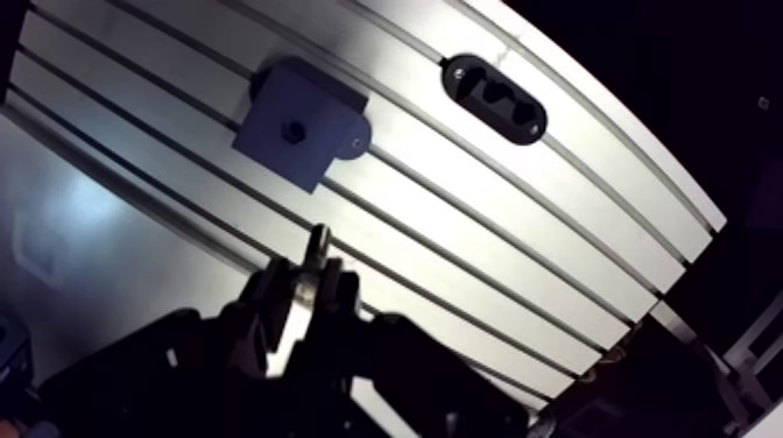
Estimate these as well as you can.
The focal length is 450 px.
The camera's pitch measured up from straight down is 24 deg.
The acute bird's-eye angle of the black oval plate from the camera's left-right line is 35 deg.
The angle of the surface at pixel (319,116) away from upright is 90 deg.
